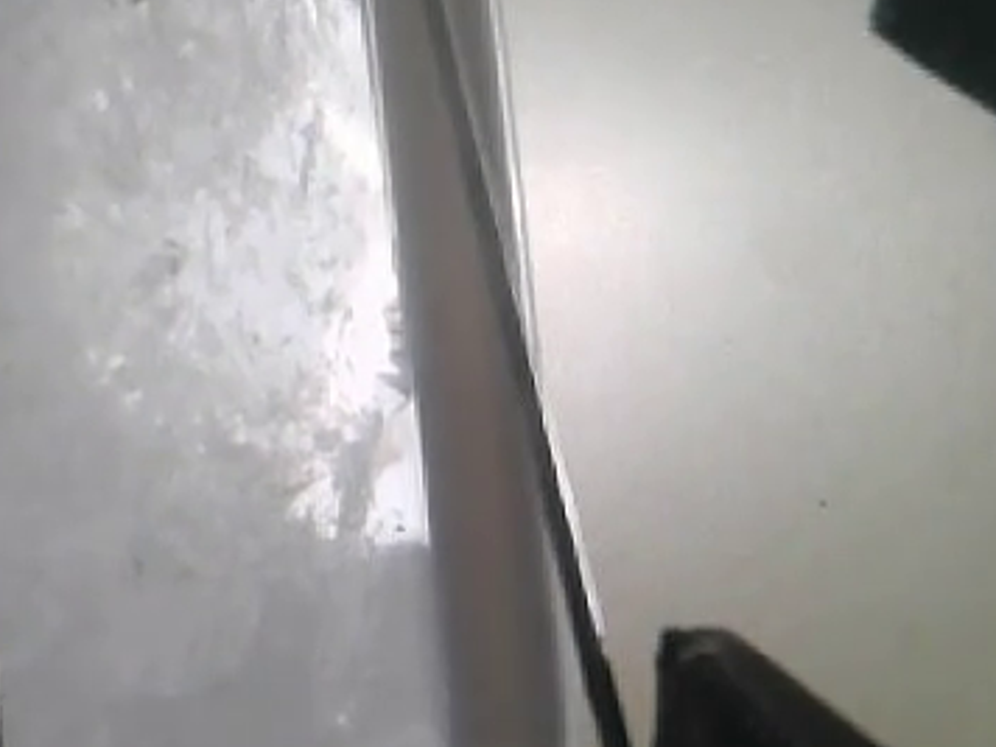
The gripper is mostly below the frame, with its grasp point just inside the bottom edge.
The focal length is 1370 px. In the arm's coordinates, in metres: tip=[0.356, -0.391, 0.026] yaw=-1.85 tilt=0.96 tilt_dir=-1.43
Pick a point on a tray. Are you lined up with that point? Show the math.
Tray: at (96, 242)
Where the gripper would land if it went straight down: (55, 676)
Offset right in the image ≈ 0.007 m
Offset up in the image ≈ 0.046 m
Image right, in the arm's axes = (cos(yaw), sin(yaw)) = (cos(-1.85), sin(-1.85)) = (-0.276, -0.961)
Image up, in the arm's axes = (-sin(yaw), cos(yaw)) = (0.961, -0.276)
Move = offset right · image right + offset up · image up = 0.007 · (-0.276, -0.961) + 0.046 · (0.961, -0.276) = (0.042, -0.019) m
New position = tip + move = (0.356, -0.391) + (0.042, -0.019) = (0.398, -0.410) m
Distance to move = √(0.042² + (-0.019)²) = 0.046 m
Lined up (within 0.02 m)? 0.046 ≥ 0.02, so no
